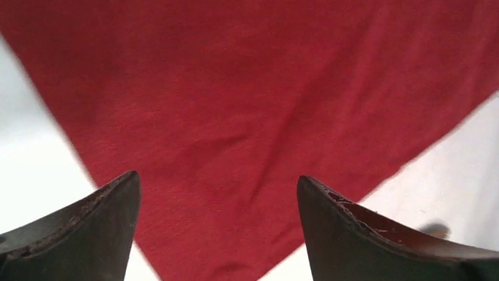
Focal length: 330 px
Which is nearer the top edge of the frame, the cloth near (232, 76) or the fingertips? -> The cloth near (232, 76).
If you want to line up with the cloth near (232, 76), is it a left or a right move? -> Right.
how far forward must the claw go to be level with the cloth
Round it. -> About 3 in.
